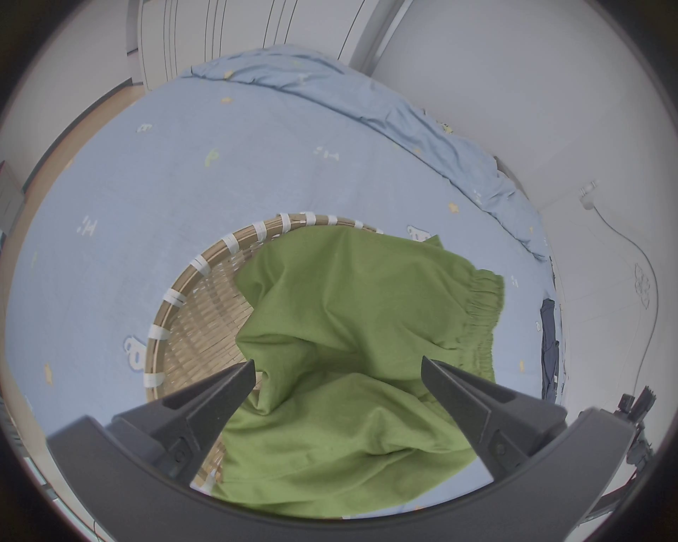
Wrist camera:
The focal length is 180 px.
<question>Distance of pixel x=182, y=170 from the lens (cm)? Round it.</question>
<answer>20 centimeters</answer>
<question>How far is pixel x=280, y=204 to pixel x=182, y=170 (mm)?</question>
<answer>175 millimeters</answer>
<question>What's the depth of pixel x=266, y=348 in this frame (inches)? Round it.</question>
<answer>5 inches</answer>
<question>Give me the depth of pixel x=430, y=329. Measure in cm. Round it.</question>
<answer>13 centimeters</answer>
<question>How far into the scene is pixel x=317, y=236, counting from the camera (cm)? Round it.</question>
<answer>15 centimeters</answer>
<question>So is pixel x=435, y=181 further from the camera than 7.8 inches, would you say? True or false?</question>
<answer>True</answer>
